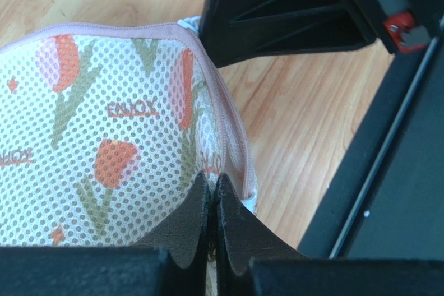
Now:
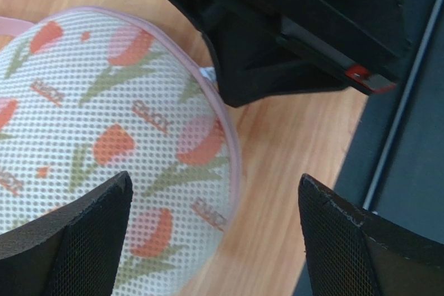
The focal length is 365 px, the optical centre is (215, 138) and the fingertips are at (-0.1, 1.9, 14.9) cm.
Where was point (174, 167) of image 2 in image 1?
[185, 140]
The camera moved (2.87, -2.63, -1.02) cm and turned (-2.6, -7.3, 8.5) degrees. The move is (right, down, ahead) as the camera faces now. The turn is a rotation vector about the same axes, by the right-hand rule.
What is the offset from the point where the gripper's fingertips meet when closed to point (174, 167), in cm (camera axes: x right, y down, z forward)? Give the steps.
In image 1: (185, 140)
Lens distortion: small
With the camera's turn undone = (185, 140) rotated by (2.6, 7.3, -8.5) degrees = (231, 124)
Parallax in x = 231 - 174 = 57 px
Pixels from centre = 231 - 215 = 16 px
Depth = (focal length * move right - pixels from centre * move ahead) / parallax = (365 * 2.87 - 16 * (-1.02)) / 57 = (1047.55 - (-16.32)) / 57 = 1063.87 / 57 = 18.7 cm
Right of the camera = (x - centre x) * depth / focal length = (174 - 215) * 18.7 / 365 = -2.1 cm
Down from the camera = (y - centre y) * depth / focal length = (167 - 138) * 18.7 / 365 = 1.5 cm
Offset = (right, down, depth) - fingertips = (-2.1, 1.5, 18.7) - (-0.1, 1.9, 14.9) = (-2.0, -0.4, 3.8) cm
Between the fingers? no
